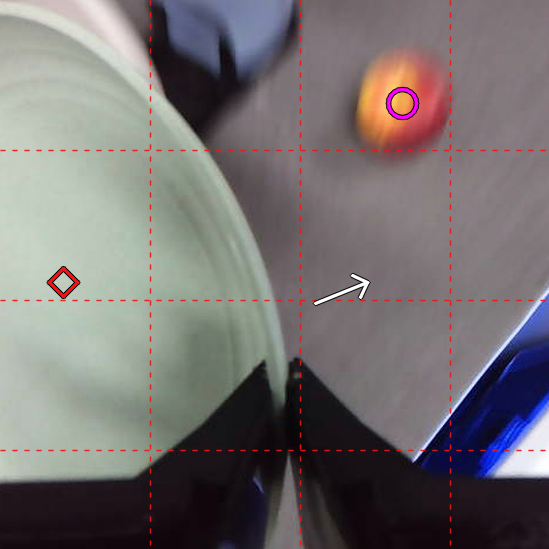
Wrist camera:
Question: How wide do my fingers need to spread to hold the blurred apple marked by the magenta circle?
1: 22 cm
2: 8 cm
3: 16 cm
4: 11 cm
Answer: 2

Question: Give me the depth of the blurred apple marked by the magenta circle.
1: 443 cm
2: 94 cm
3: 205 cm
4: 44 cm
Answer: 4

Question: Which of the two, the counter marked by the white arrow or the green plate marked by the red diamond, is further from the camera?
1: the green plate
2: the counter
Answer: 2

